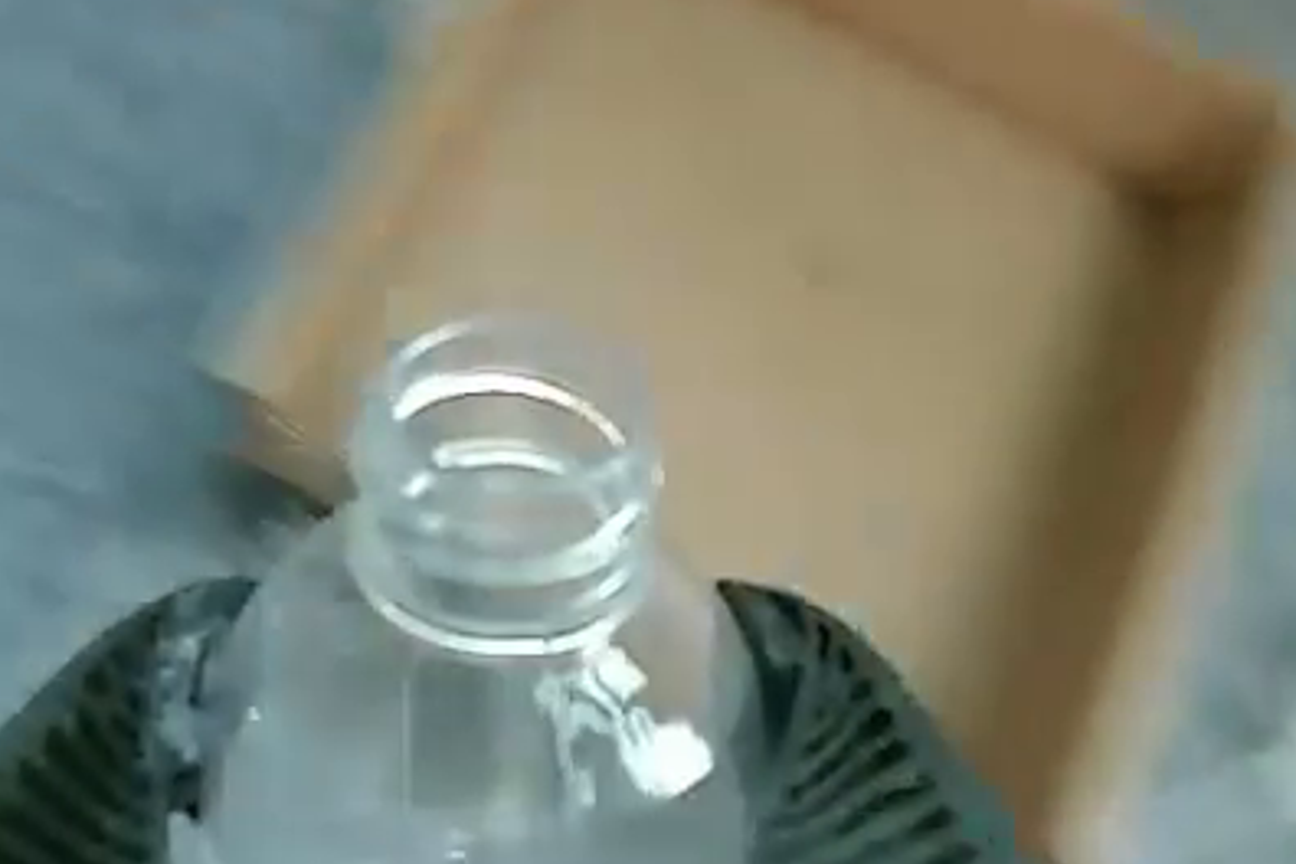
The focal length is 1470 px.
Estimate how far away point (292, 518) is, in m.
0.277
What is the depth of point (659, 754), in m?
0.102
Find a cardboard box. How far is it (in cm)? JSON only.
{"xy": [931, 240], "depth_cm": 30.8}
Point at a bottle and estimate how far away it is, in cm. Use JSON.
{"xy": [466, 849], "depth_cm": 10.2}
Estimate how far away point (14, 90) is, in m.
0.295
